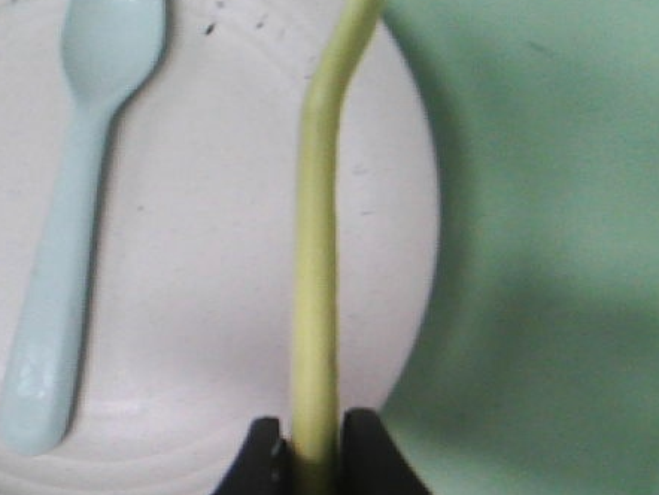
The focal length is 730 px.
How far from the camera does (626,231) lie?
23.8 centimetres

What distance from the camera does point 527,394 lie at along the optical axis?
232 millimetres

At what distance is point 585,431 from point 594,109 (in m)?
0.10

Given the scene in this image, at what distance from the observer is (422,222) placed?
8.23 inches

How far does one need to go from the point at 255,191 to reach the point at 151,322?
0.05 metres

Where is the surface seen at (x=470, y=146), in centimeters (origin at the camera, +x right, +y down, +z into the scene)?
(4.5, -3.2, 23.9)

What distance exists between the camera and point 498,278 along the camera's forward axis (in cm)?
23.5

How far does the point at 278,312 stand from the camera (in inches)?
8.95

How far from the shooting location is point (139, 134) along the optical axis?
231mm

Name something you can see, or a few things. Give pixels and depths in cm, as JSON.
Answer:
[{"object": "fork", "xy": [321, 227], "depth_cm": 11.1}]

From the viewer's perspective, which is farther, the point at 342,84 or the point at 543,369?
the point at 543,369

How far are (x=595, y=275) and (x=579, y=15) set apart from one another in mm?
84

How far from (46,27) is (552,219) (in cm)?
17.2

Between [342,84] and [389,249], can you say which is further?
[389,249]

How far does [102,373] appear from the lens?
223 millimetres

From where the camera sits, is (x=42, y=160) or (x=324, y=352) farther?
(x=42, y=160)

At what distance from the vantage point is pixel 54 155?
23.2 cm

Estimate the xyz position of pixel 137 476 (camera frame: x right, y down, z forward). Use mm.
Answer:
(-57, 68, 216)
